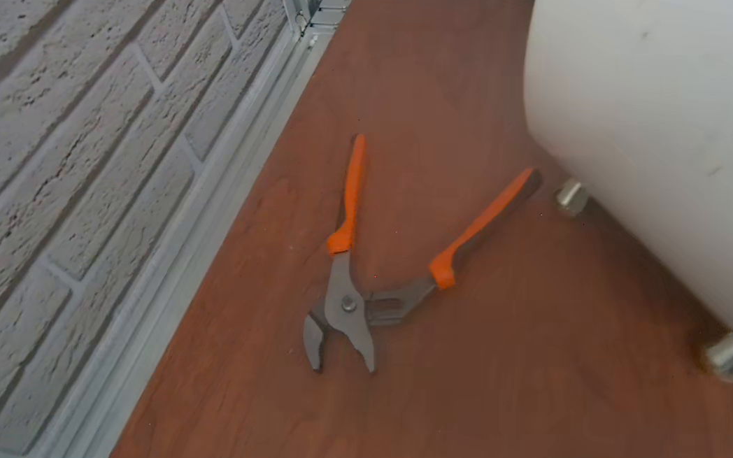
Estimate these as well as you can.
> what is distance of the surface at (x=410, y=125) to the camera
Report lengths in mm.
It's 417 mm away.
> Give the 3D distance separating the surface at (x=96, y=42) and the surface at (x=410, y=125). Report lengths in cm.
About 25 cm.
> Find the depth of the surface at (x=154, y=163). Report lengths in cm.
Maybe 39 cm.
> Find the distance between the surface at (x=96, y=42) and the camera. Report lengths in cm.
Roughly 32 cm from the viewpoint.
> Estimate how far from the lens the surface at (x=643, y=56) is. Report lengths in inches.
I'd estimate 7 in.
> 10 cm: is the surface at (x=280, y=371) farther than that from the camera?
Yep.
